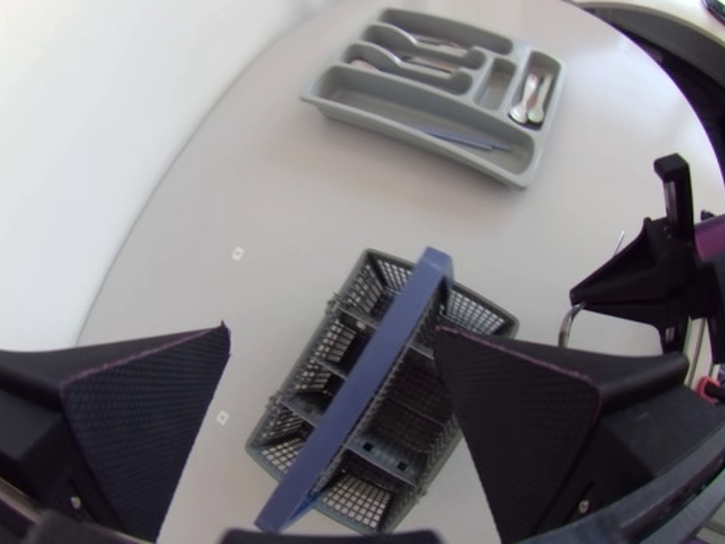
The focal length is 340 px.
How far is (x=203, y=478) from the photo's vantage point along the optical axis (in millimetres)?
379

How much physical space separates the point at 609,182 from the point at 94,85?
80.1 cm

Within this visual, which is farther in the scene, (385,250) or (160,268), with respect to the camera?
(160,268)

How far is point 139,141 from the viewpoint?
49.4 cm

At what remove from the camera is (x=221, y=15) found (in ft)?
1.647

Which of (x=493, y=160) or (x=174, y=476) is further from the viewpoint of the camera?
(x=493, y=160)

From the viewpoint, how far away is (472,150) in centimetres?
43.8

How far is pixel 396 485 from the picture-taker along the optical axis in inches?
11.33

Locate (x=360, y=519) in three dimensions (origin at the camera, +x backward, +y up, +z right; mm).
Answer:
(-255, -227, 4)

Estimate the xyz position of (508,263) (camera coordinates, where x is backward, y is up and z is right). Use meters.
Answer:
(-0.386, 0.008, 0.175)

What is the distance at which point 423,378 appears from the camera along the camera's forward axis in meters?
0.360

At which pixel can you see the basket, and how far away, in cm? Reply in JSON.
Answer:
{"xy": [382, 363], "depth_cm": 17.5}

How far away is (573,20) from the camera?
0.478 m

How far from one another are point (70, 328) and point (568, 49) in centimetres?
110.9

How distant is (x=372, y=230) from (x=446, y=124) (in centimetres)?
19.7

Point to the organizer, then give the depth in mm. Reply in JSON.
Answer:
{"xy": [422, 136], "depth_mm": 407}

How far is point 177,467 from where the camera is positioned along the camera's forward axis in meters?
0.070

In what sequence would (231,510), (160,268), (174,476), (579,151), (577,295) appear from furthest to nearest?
(160,268)
(579,151)
(231,510)
(577,295)
(174,476)

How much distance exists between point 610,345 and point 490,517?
242 mm
